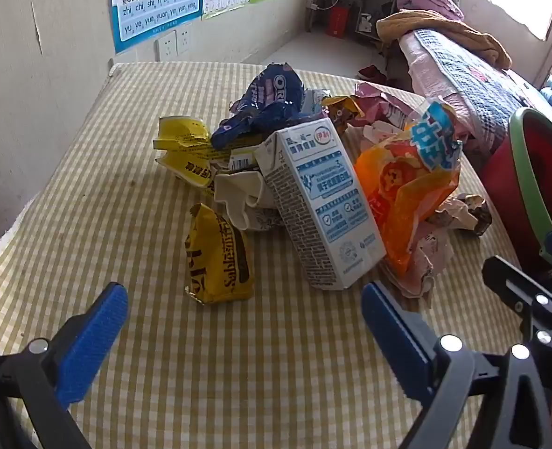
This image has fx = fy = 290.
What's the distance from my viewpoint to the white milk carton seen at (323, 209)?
Somewhere near 18.0 centimetres.

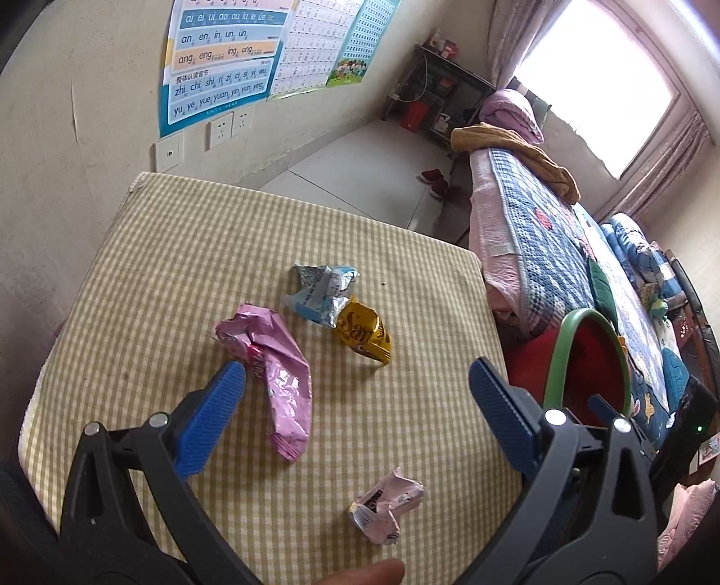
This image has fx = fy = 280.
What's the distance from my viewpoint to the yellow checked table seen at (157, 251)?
Somewhere near 24.7 centimetres.

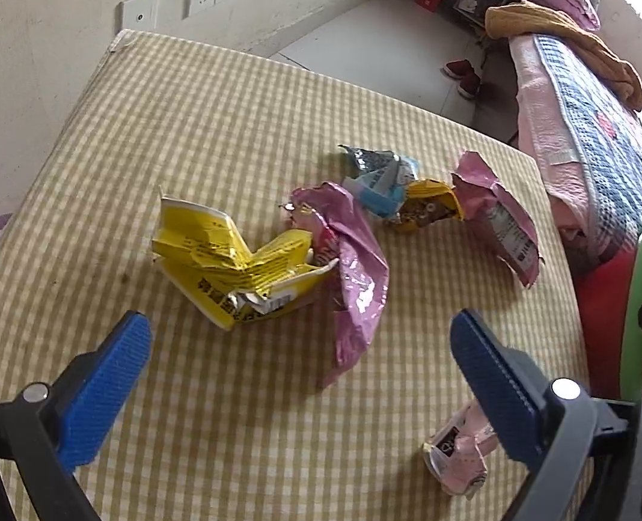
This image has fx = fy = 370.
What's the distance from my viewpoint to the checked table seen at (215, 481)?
Somewhere near 18.2 centimetres.

